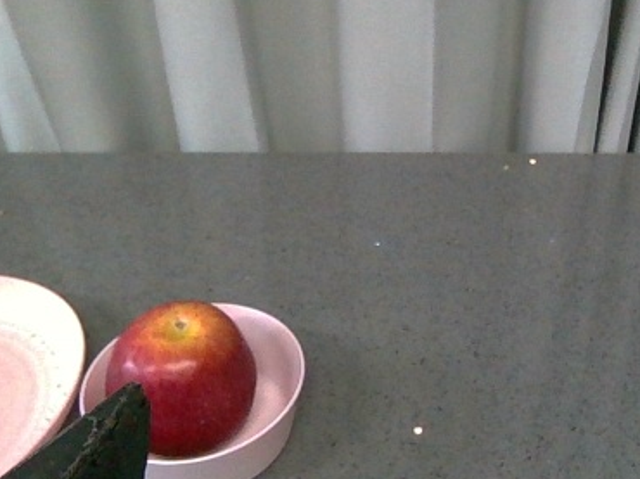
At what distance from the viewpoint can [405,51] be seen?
0.662 metres

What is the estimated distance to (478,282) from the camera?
20.57 inches

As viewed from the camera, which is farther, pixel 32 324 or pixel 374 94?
pixel 374 94

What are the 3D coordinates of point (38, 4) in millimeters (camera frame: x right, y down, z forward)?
(-263, -221, 671)

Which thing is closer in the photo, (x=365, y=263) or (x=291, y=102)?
(x=365, y=263)

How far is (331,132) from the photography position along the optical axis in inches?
29.29

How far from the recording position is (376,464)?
1.258ft

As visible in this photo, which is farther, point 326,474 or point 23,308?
point 23,308

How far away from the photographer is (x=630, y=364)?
0.437m

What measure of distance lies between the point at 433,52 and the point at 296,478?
0.433 m

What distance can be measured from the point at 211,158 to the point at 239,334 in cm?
38.9

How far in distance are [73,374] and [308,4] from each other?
41.5 centimetres

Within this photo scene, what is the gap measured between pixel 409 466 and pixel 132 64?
534 mm

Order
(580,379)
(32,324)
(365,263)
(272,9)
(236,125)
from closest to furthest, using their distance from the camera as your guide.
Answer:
(580,379)
(32,324)
(365,263)
(272,9)
(236,125)

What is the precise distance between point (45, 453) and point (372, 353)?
0.387 m

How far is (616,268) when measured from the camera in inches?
20.84

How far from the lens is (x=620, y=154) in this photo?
2.324 ft

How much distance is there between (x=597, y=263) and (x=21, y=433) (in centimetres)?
42.6

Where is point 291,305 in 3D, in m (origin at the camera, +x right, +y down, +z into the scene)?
(-0.020, 0.048, 0.511)

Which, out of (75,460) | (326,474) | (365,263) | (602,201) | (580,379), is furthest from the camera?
(602,201)

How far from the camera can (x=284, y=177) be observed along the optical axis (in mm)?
692

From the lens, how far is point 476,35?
650 mm

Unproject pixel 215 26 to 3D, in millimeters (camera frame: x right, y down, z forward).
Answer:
(-99, -203, 670)
